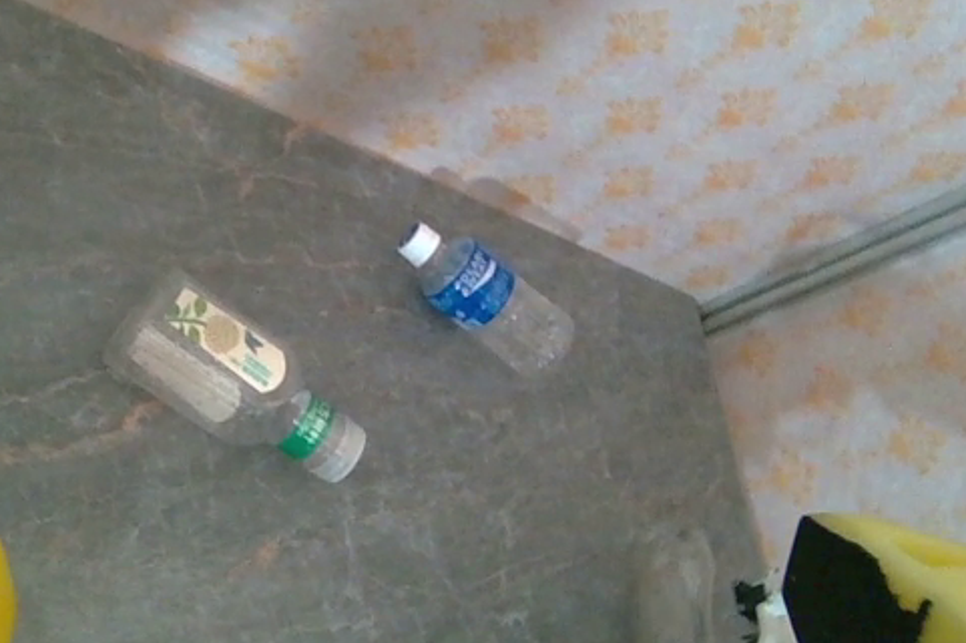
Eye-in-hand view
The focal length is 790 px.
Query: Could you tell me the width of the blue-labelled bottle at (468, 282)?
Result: 2.3 inches
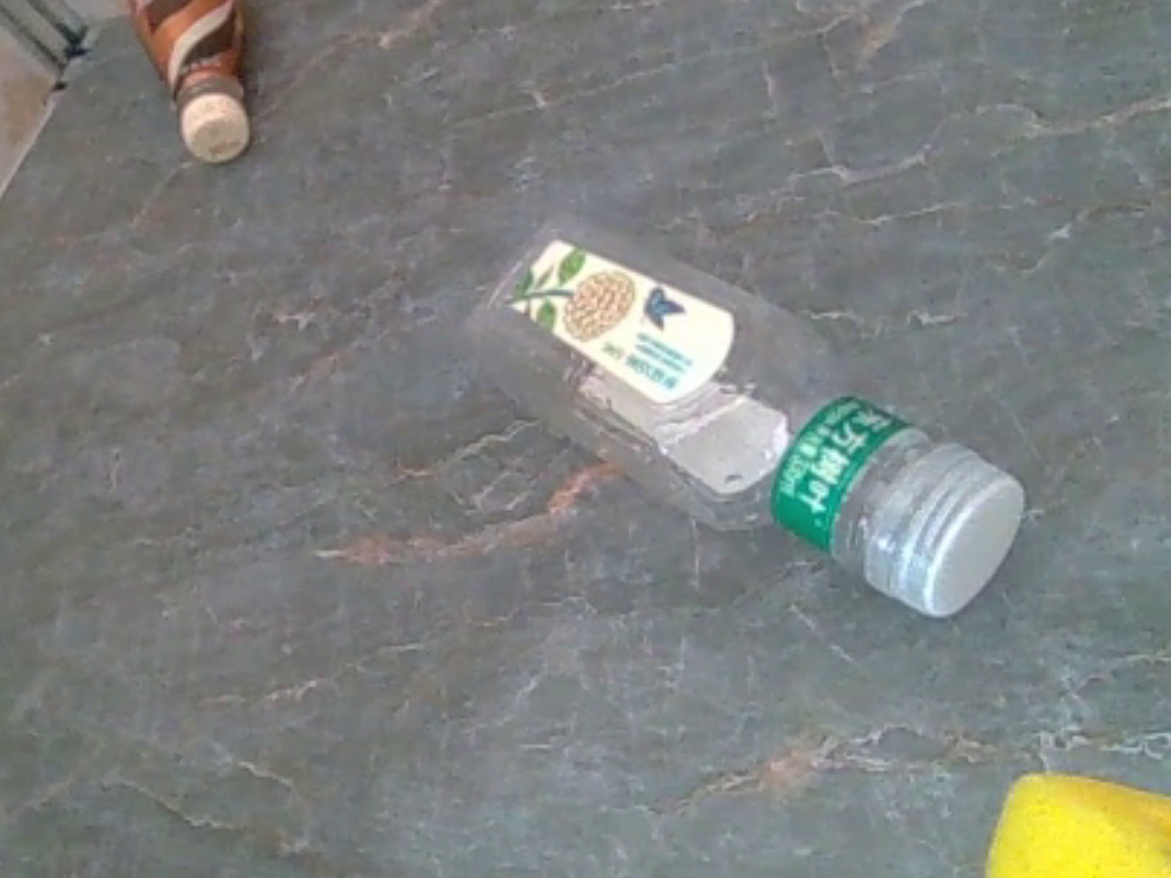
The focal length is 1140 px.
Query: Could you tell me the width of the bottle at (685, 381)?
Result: 2.4 inches
